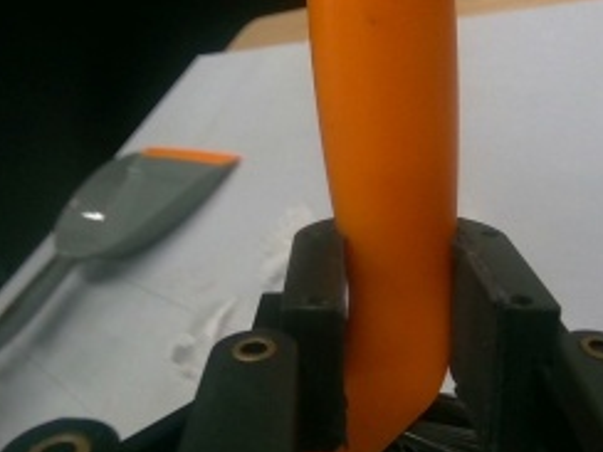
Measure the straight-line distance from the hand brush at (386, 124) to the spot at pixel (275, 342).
4 cm
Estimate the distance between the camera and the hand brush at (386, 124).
9 cm
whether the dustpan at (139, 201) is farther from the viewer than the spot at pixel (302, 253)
yep
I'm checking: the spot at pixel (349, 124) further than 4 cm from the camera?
yep
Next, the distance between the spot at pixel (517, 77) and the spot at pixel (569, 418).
32 cm
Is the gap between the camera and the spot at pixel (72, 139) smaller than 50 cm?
nope
